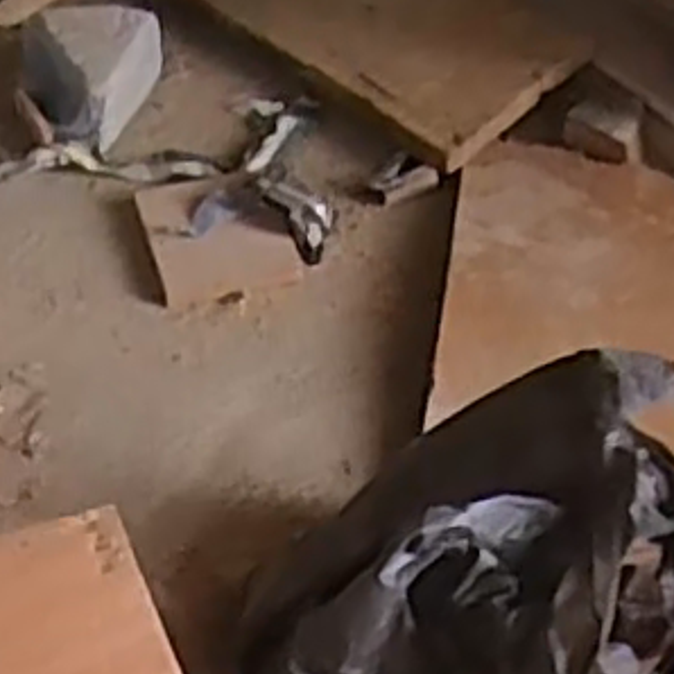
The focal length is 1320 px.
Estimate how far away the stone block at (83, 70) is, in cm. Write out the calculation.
Edge pixels: (97, 4), (97, 154)
True size ≈ 13.5 cm
Size in pixels = 154 − 4 = 150 px
Distance from the camera = focal length × true size / size in pixels = 1320 × 13.5 / 150 = 118.8 cm
